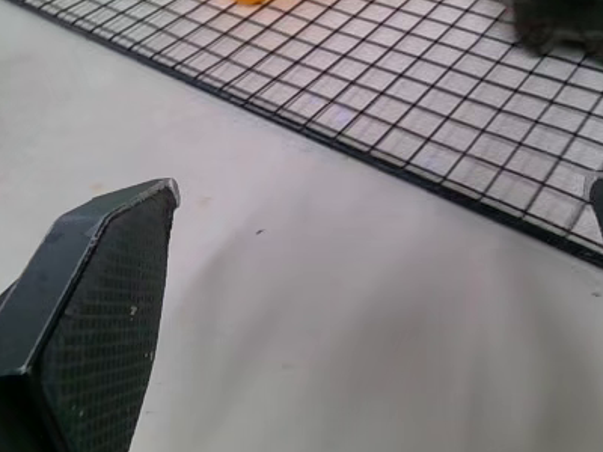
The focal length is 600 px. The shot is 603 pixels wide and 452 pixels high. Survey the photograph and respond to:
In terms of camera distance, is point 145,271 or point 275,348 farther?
point 275,348

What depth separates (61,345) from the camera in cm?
6.5

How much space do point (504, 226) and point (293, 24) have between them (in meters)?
0.129

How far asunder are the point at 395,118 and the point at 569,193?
0.196 feet

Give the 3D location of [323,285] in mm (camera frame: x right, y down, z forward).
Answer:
(6, 15, 158)

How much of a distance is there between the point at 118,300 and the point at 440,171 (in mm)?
122

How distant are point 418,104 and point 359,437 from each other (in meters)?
0.112

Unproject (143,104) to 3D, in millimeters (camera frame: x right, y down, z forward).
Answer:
(-58, -45, 217)

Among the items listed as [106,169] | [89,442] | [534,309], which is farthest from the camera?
[106,169]

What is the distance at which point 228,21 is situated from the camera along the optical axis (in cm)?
24.8

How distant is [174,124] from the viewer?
8.17 inches

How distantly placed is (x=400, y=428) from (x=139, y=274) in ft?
0.244

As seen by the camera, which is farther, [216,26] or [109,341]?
[216,26]

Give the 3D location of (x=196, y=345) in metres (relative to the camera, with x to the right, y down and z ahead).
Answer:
(-0.026, 0.030, 0.151)

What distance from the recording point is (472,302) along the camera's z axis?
14.9 centimetres

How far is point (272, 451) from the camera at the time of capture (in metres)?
0.133

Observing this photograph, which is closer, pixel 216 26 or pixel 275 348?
pixel 275 348

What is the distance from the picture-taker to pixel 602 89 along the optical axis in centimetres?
19.2

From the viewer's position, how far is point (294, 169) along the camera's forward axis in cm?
18.6

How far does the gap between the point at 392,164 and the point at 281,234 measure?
41 millimetres

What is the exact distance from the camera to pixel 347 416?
0.136 meters

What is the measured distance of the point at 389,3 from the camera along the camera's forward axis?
0.793ft

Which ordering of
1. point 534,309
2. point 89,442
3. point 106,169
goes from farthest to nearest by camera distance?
1. point 106,169
2. point 534,309
3. point 89,442
